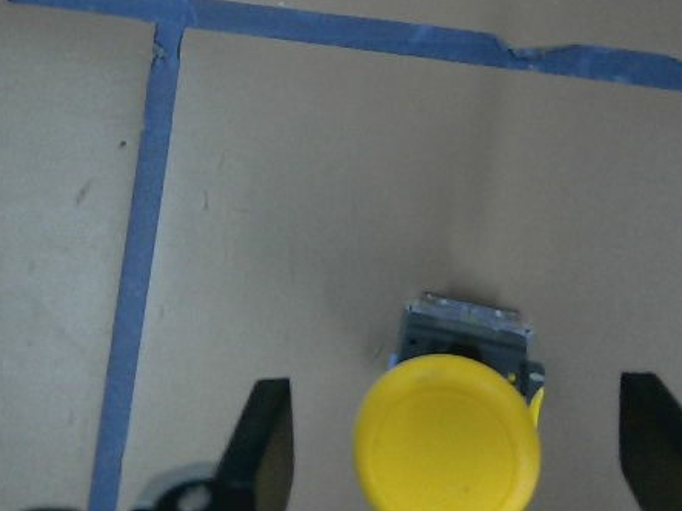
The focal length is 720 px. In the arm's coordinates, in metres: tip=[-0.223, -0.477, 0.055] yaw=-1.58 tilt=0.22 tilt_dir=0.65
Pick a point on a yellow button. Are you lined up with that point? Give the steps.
Yellow button: at (447, 447)
Going straight down, the gripper lands at: (453, 406)
Error right in the picture ≈ 0.000 m
Error up in the picture ≈ -0.005 m
Picture right, in the arm's axes = (cos(yaw), sin(yaw)) = (cos(-1.58), sin(-1.58)) = (-0.009, -1.000)
Picture up, in the arm's axes = (-sin(yaw), cos(yaw)) = (1.000, -0.009)
Move = error right × picture right + error up × picture up = 0.000 × (-0.009, -1.000) + (-0.005) × (1.000, -0.009) = (-0.005, 0.000) m
Target = tip + move = (-0.223, -0.477) + (-0.005, 0.000) = (-0.228, -0.477) m
Length of the move = √((-0.005)² + 0.000²) = 0.005 m
Lined up (within 0.02 m)? 0.005 < 0.02, so yes
